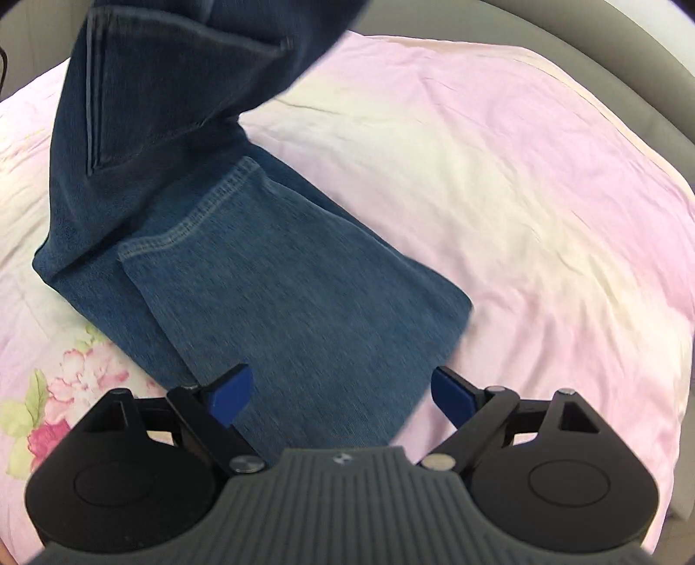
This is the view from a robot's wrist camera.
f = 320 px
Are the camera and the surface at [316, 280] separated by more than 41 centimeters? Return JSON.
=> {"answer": false}
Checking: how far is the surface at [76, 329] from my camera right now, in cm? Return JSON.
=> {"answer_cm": 19.1}
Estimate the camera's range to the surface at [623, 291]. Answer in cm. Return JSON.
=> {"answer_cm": 33.2}
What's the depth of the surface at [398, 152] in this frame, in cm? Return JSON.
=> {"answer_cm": 38.2}
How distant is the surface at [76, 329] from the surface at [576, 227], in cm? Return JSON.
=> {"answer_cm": 59.9}
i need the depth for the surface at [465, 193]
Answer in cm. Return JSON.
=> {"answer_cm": 36.3}
